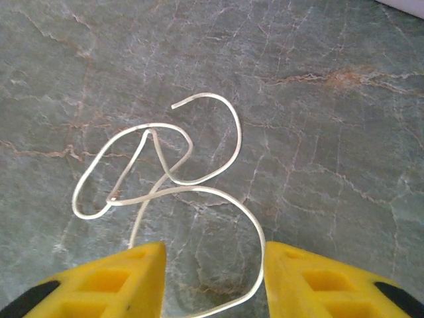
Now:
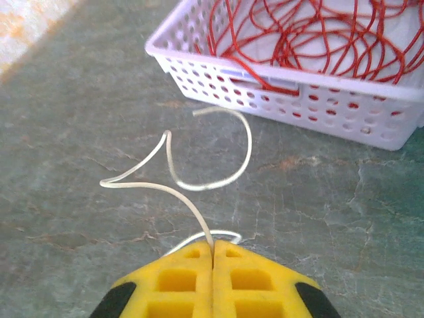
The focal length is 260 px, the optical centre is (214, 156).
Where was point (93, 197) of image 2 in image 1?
[11, 73]
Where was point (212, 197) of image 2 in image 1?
[187, 112]
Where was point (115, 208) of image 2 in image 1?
[37, 97]
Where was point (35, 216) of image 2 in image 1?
out of view
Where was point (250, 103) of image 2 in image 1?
out of view
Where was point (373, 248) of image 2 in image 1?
out of view
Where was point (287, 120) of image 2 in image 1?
out of view
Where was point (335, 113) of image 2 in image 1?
out of view
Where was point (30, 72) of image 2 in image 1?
out of view
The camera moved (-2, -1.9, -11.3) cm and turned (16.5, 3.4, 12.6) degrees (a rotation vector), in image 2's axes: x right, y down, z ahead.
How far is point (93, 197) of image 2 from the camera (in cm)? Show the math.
Match in image 1: (11, 73)
Lens distortion: small
With the camera's turn undone = (11, 73) rotated by (-16.5, -3.4, -12.6) degrees = (-15, 196)
Shift in x = -15 - 93 = -108 px
Pixels from centre = -15 - 214 = -229 px
Depth = (focal length * move right - pixels from centre * move ahead) / shift = (260 * (-2) - (-229) * (-11.3)) / (-108) = (-520 - 2587.7) / (-108) = -3107.7 / (-108) = 28.8 cm
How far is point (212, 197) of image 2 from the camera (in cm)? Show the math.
Match in image 1: (187, 112)
Lens distortion: small
With the camera's turn undone = (187, 112) rotated by (-16.5, -3.4, -12.6) degrees = (171, 196)
Shift in x = 171 - 212 = -41 px
Pixels from centre = 171 - 214 = -43 px
Depth = (focal length * move right - pixels from centre * move ahead) / shift = (260 * (-2) - (-43) * (-11.3)) / (-41) = (-520 - 485.9) / (-41) = -1005.9 / (-41) = 24.5 cm
